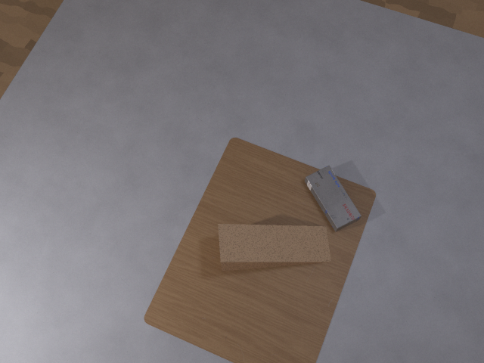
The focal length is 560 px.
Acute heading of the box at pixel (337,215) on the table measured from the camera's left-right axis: 62 degrees
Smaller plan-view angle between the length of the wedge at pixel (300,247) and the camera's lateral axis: 5 degrees
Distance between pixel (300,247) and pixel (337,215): 8.1 centimetres
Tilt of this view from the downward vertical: 22 degrees
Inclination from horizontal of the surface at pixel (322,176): 0 degrees
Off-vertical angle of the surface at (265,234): 71 degrees
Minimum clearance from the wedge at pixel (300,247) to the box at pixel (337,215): 0.8 centimetres
